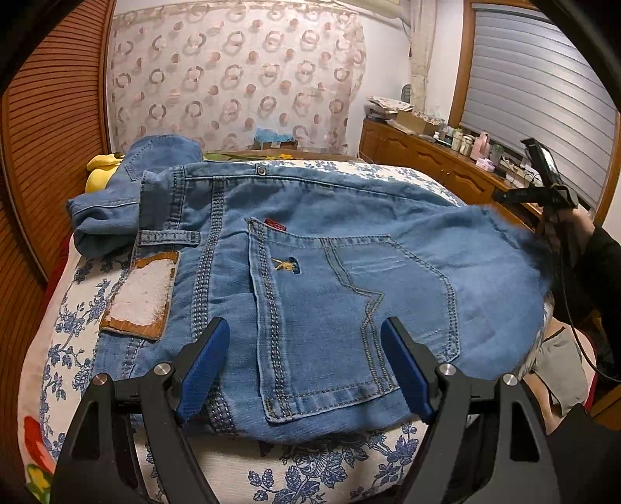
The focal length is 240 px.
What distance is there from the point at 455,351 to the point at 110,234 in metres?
0.294

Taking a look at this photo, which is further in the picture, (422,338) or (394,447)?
(422,338)

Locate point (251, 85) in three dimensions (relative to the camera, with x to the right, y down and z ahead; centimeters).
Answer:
(-41.5, -138.9, 149.7)

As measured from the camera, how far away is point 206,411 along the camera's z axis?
0.294ft

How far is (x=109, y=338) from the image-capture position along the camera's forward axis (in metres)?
0.106

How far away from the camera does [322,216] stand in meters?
0.228

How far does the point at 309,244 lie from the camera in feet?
0.659

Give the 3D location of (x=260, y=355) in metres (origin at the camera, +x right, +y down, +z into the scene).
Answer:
(-0.023, 0.050, 0.121)

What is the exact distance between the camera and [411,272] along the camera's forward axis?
0.192 m

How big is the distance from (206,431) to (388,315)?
0.134m

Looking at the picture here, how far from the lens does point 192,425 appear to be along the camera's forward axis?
89 mm

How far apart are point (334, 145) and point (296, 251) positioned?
2.139 meters

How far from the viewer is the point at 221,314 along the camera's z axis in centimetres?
12.8

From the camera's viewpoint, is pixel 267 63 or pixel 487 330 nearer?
pixel 487 330

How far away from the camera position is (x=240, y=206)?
0.646 ft

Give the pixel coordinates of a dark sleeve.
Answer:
(598,252)

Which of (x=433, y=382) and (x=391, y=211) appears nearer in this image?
(x=433, y=382)

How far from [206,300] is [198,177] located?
0.349 feet
